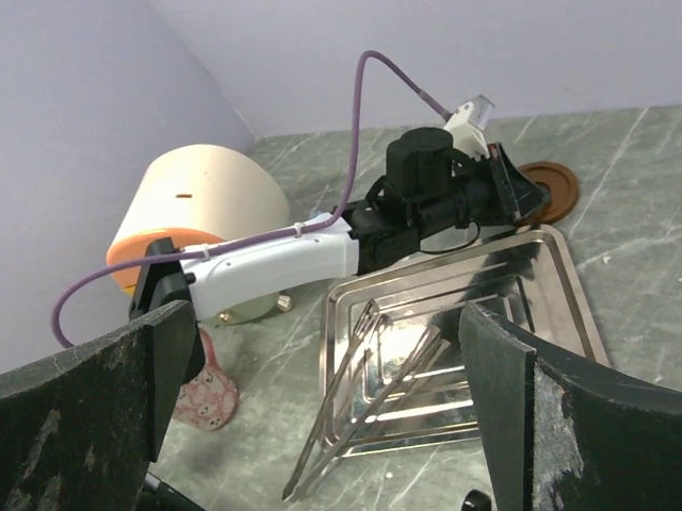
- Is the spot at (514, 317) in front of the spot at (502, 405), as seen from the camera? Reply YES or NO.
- NO
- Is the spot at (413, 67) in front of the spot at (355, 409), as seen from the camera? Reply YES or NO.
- NO
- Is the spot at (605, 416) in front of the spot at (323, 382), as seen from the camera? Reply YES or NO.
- YES
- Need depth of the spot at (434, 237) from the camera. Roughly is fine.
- approx. 68 cm
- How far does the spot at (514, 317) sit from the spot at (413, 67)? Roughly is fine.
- approx. 44 cm
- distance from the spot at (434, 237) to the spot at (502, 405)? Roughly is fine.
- approx. 59 cm
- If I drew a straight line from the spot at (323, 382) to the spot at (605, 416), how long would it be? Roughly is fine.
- approx. 59 cm
